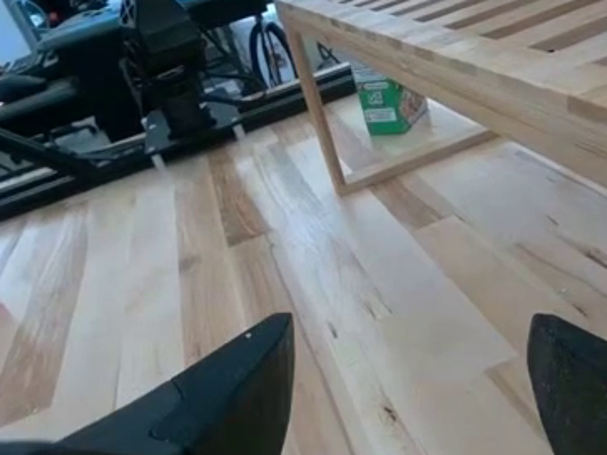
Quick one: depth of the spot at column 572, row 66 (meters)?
0.127m

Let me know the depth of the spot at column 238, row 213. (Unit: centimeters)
52.7cm

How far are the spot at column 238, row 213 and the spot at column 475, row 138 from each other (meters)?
0.237m

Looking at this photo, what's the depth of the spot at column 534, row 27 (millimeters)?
164mm

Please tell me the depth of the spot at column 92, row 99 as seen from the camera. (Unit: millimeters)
1120mm

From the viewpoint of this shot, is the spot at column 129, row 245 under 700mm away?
yes

